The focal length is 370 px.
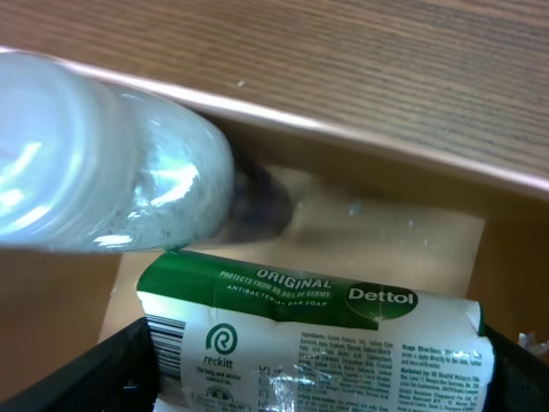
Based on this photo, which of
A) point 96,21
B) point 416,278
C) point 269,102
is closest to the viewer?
point 416,278

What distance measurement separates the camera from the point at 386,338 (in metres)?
0.07

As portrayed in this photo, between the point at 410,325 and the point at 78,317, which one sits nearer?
the point at 410,325

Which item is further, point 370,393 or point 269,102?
point 269,102

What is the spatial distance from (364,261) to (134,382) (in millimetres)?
127

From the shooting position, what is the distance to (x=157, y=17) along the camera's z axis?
0.714ft

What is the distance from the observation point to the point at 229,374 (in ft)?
0.27

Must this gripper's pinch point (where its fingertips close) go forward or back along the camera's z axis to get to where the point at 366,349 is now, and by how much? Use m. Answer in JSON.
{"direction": "back", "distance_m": 0.021}

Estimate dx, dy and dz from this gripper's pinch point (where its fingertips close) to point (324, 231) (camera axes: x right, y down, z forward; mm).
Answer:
(18, -21, 96)

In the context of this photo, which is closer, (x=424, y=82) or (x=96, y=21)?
(x=424, y=82)

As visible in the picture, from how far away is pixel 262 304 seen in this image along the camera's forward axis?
0.08 meters

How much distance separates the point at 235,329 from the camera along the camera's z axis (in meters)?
0.08

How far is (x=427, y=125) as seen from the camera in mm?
183

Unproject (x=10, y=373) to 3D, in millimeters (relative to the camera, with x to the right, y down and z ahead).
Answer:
(-107, 68, 159)

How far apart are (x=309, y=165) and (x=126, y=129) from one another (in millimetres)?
102

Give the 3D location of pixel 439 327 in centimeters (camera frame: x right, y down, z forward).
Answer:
(3.4, 2.5, 7.3)

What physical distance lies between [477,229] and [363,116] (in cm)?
8.1

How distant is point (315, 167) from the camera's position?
0.574 ft

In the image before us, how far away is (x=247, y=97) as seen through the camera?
0.669 feet

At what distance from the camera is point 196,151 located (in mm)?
97

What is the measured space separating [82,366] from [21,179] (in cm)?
3.7

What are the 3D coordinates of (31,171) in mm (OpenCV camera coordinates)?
(-45, -7, 73)

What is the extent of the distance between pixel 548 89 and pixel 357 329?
17.5cm

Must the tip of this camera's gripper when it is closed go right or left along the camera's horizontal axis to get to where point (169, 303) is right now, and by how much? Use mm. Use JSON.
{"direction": "left", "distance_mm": 31}

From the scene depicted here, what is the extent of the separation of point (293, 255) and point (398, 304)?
117 mm

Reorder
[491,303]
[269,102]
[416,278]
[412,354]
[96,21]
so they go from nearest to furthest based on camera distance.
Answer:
[412,354], [491,303], [416,278], [269,102], [96,21]

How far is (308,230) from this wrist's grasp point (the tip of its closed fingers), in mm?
100
